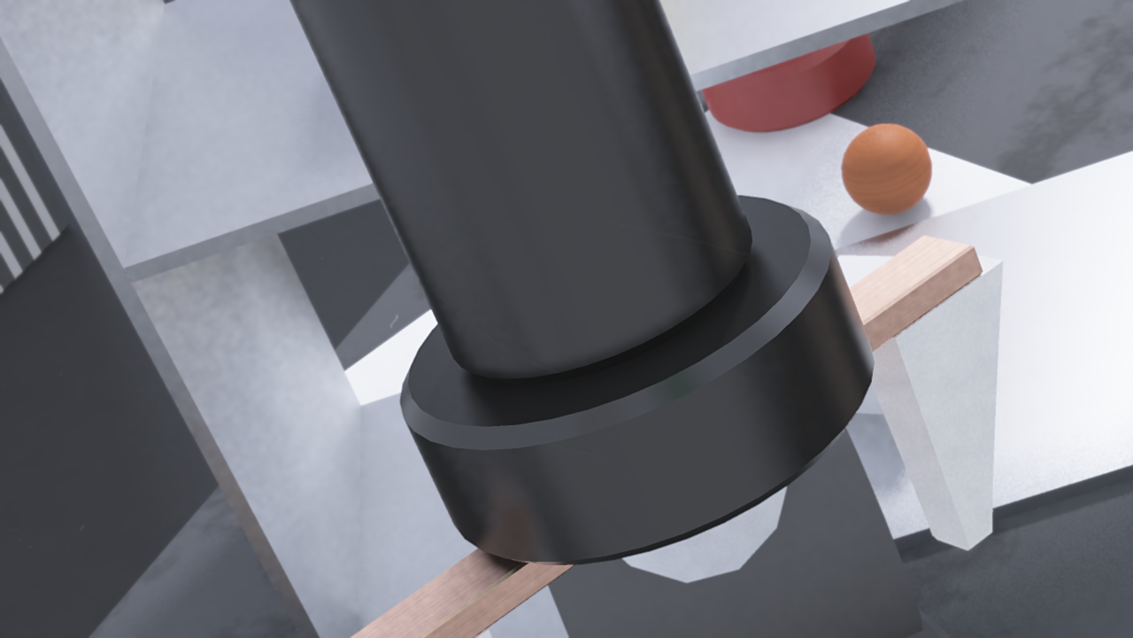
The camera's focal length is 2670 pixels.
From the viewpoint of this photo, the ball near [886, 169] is 1237 millimetres away.
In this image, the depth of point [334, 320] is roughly 2922 millimetres.
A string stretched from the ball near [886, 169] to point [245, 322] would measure 314 millimetres.
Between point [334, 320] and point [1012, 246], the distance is 1782 millimetres.
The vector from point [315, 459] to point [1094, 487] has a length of 334 millimetres.
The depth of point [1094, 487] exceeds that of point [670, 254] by 655 millimetres.
